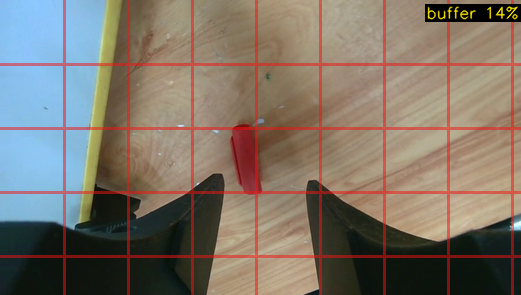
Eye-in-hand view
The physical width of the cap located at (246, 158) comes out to 14 mm.
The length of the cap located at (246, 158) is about 44 mm.
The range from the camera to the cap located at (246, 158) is 154 mm.
